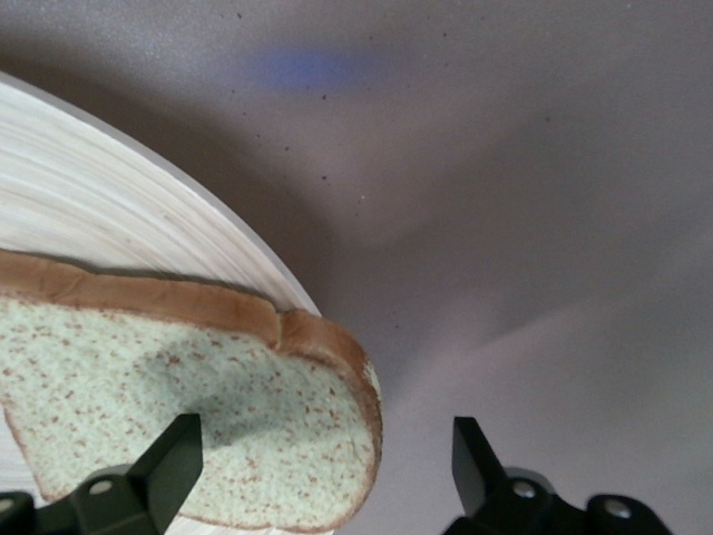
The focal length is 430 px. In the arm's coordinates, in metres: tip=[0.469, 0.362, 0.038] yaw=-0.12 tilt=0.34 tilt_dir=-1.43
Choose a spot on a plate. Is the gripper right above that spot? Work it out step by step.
Plate: pixel (93, 200)
Where the gripper would land: (330, 426)
Gap right in the picture: about -0.067 m
Gap up in the picture: about 0.089 m
Picture right, in the arm's axes = (cos(yaw), sin(yaw)) = (cos(-0.12), sin(-0.12)) = (0.993, -0.120)
Picture up, in the arm's axes = (-sin(yaw), cos(yaw)) = (0.120, 0.993)
Move = gap right * picture right + gap up * picture up = -0.067 * (0.993, -0.120) + 0.089 * (0.120, 0.993) = (-0.056, 0.096) m
New position = tip + move = (0.469, 0.362) + (-0.056, 0.096) = (0.413, 0.458) m
Distance to move = sqrt((-0.056)^2 + 0.096^2) = 0.111 m
Lined up (within 0.02 m)? 0.111 >= 0.02, so no
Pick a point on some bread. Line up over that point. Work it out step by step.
Bread: pixel (107, 356)
Where the gripper would land: (330, 426)
Gap right in the picture: about -0.071 m
Gap up in the picture: about 0.040 m
Picture right, in the arm's axes = (cos(yaw), sin(yaw)) = (cos(-0.12), sin(-0.12)) = (0.993, -0.120)
Picture up, in the arm's axes = (-sin(yaw), cos(yaw)) = (0.120, 0.993)
Move = gap right * picture right + gap up * picture up = -0.071 * (0.993, -0.120) + 0.040 * (0.120, 0.993) = (-0.066, 0.048) m
New position = tip + move = (0.469, 0.362) + (-0.066, 0.048) = (0.403, 0.410) m
Distance to move = sqrt((-0.066)^2 + 0.048^2) = 0.082 m
Lined up before moving (within 0.02 m)? 0.082 >= 0.02, so no
